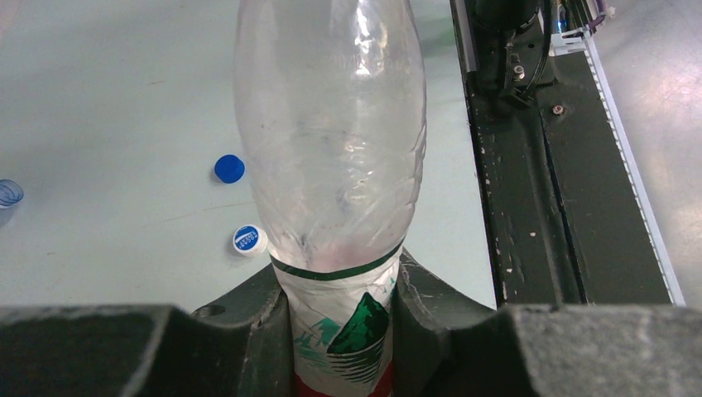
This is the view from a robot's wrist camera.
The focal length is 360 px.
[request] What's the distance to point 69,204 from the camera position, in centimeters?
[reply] 41.5 cm
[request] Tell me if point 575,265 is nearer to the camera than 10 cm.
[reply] no
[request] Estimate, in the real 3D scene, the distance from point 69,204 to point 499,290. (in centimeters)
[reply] 47.7 cm
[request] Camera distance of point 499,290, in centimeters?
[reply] 29.5 cm
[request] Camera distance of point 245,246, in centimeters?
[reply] 33.7 cm
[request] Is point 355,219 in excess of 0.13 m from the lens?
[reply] no
